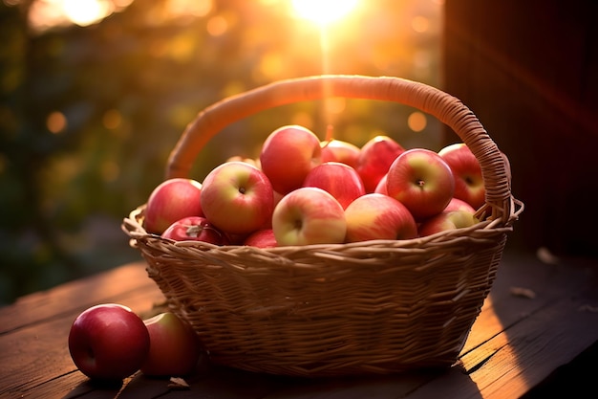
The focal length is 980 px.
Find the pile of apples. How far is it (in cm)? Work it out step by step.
Pixel: (321, 194)
Endpoints: (146, 206), (481, 183)
Size in the image = √((481 - 146)² + (206 - 183)²) = 336 px
Real size ≈ 32.2 cm
Depth = focal length · real size / size in the image = 980 · 32.2 / 336 = 93.9 cm
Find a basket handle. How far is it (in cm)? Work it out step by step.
Pixel: (364, 92)
Endpoints: (201, 112), (490, 138)
Size in the image = √((490 - 201)² + (138 - 112)²) = 290 px
Real size ≈ 29.7 cm
Depth = focal length · real size / size in the image = 980 · 29.7 / 290 = 100.4 cm
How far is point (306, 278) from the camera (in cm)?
82.2
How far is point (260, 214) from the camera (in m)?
0.93
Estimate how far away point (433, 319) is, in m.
0.87
